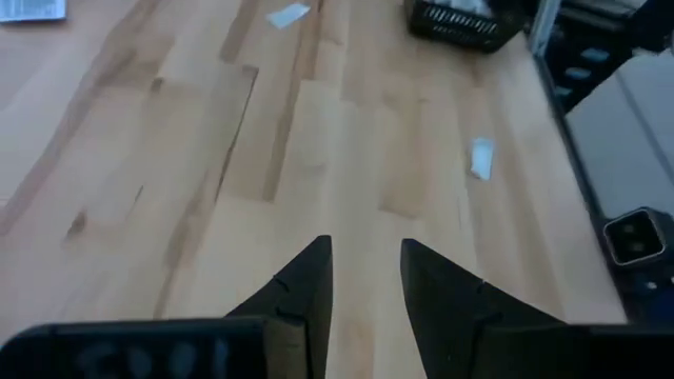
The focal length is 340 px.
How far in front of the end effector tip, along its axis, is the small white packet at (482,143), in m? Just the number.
0.268

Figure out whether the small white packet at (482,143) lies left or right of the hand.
right

